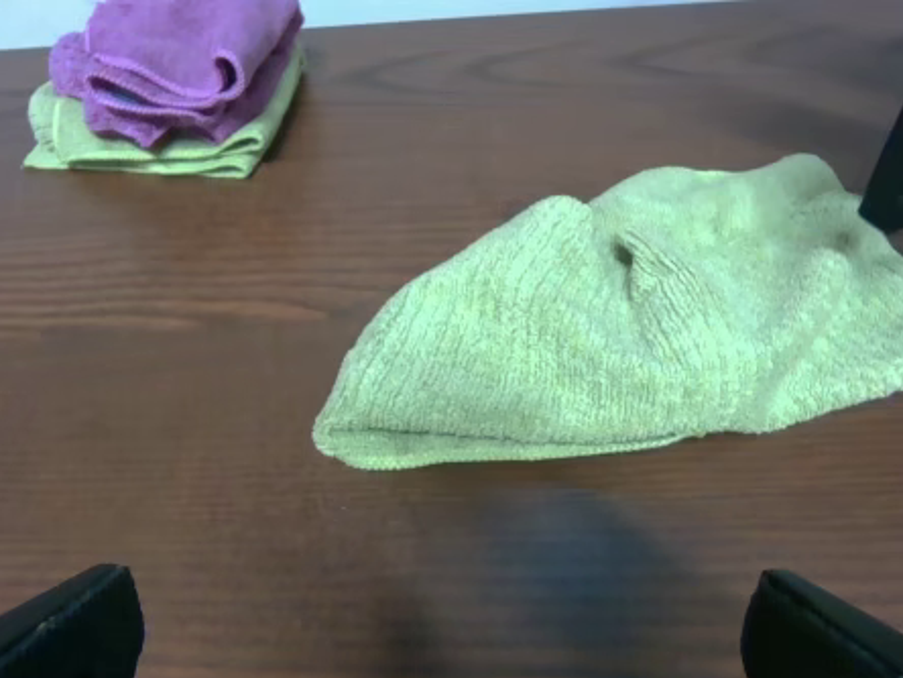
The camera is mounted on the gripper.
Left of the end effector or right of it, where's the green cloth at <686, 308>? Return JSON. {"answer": "right"}
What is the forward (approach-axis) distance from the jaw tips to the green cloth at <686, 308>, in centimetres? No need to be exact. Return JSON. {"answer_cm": 18}
